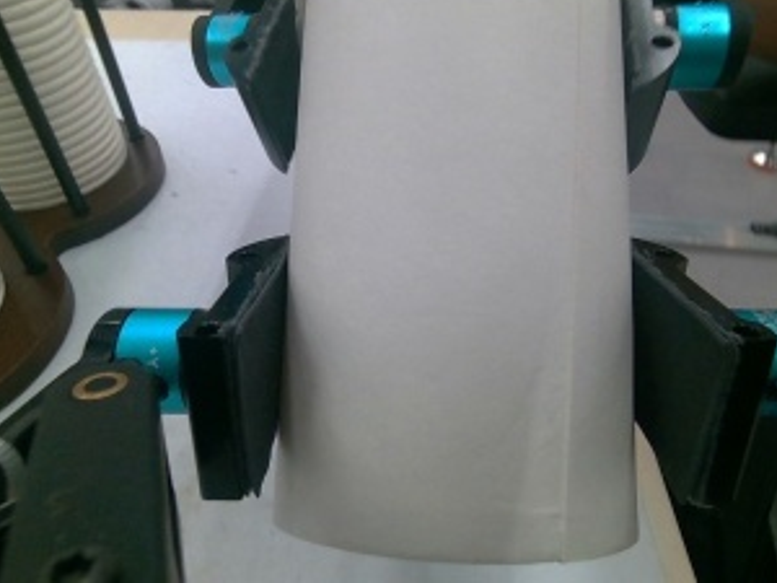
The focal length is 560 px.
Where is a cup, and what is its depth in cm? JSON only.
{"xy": [459, 273], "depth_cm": 7.9}
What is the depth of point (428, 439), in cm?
7.9
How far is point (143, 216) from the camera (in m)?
0.275
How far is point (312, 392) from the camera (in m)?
0.086
